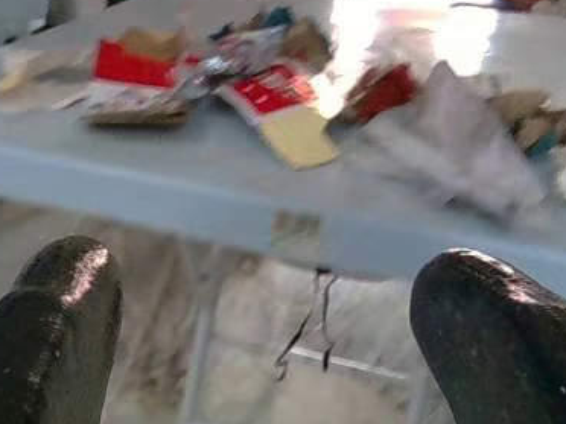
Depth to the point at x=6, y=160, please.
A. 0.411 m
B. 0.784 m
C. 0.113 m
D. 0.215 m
A
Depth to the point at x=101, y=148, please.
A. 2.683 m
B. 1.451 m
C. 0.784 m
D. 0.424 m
D
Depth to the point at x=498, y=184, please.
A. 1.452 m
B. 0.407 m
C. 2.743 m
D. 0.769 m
B
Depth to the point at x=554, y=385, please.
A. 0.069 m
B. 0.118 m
A
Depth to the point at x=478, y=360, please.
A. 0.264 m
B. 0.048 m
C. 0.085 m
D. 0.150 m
C
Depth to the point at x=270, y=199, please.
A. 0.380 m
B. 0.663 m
A
